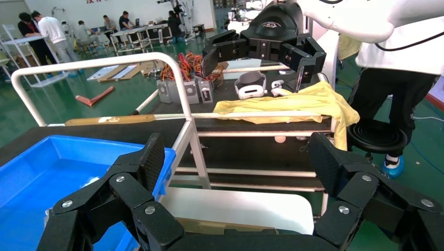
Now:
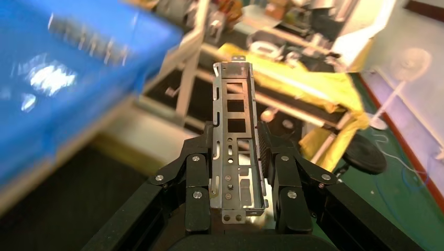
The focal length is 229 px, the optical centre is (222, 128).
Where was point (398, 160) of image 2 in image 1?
[438, 120]
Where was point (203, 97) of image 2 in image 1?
[219, 144]
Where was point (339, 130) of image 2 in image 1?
[333, 133]
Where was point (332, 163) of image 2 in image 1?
hidden
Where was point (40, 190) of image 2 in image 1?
out of view
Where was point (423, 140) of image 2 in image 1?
out of view
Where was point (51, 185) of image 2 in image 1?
out of view
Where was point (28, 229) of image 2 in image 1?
out of view
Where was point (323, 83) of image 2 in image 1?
[305, 101]
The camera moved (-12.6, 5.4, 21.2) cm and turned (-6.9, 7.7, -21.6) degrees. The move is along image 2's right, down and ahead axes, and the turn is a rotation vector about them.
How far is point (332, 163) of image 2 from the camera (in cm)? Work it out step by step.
Same point in image 1: hidden, so can't triangulate
Depth ~ 106.4 cm
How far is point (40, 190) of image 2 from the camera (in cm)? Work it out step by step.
Same point in image 1: out of view, so can't triangulate
Depth ~ 37.1 cm
